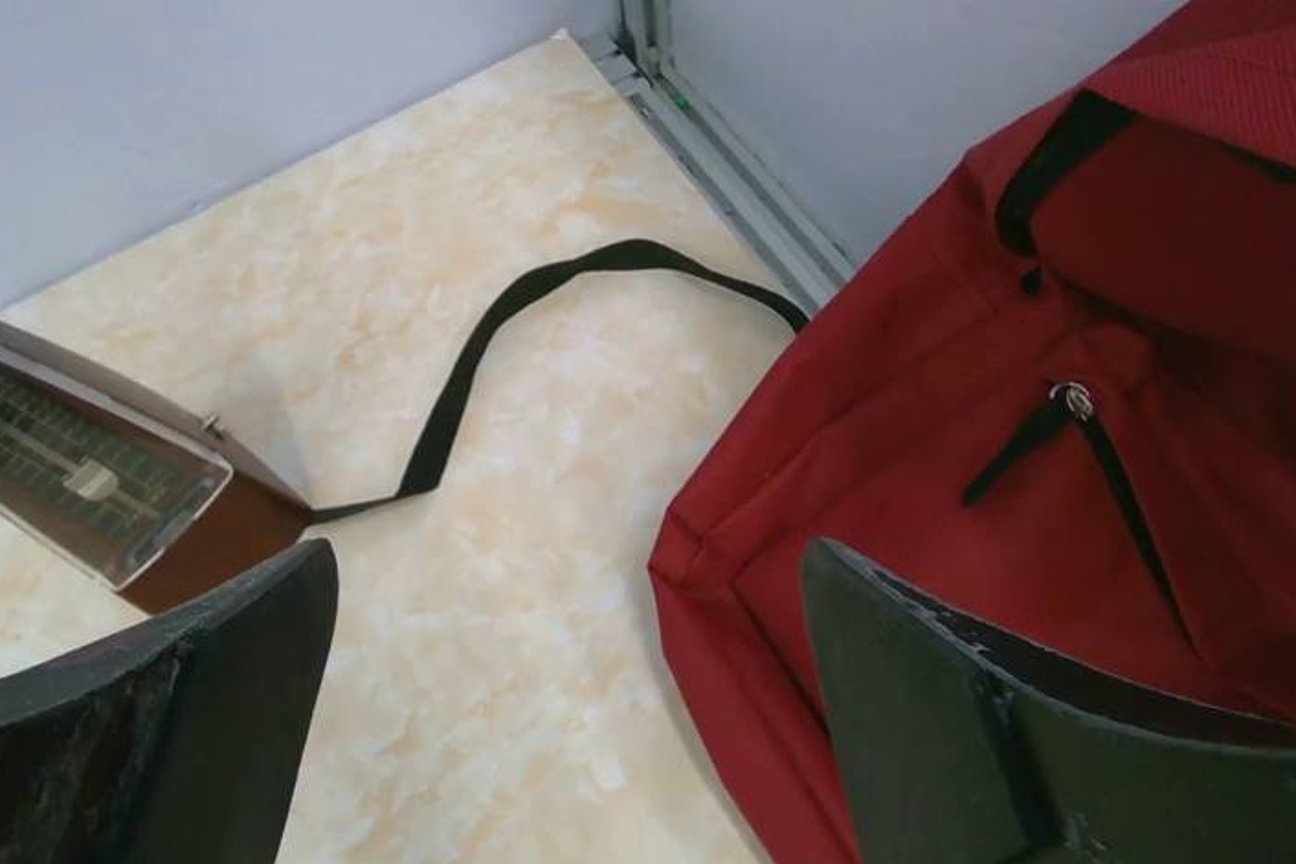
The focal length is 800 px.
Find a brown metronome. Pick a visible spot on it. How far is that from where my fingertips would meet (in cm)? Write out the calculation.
Where the fingertips would meet: pixel (568, 555), depth ≈ 14.9 cm
Brown metronome: pixel (122, 477), depth ≈ 34.5 cm
Ahead = object depth - fingertip depth = 34.5 - 14.9 = 19.6 cm
Right of the fingertips ≈ -20.1 cm
Down from the fingertips ≈ -0.6 cm
Total distance = √(ahead² + right² + down²) = √(19.6² + (-20.1)² + (-0.6)²) = 28.1 cm
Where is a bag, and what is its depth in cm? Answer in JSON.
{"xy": [1056, 417], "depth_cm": 27.4}
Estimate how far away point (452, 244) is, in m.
0.508
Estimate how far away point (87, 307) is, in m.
0.534
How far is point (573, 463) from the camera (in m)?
0.429
